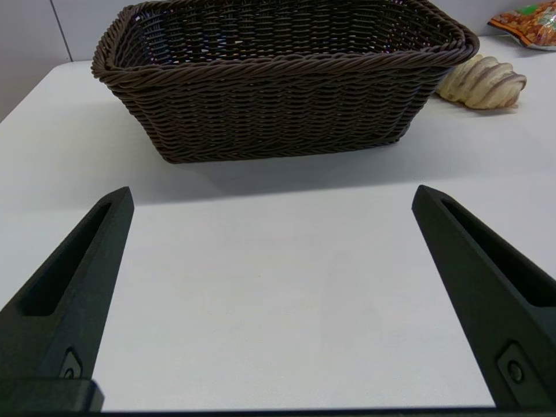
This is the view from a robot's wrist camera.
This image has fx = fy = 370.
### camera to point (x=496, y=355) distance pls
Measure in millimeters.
85 mm

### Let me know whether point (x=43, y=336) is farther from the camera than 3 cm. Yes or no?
yes

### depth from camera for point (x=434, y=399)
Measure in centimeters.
19.0 cm

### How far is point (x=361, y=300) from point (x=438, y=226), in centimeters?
13.5 cm

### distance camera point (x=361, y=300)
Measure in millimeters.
235 mm

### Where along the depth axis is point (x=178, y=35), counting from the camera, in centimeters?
41.6 cm

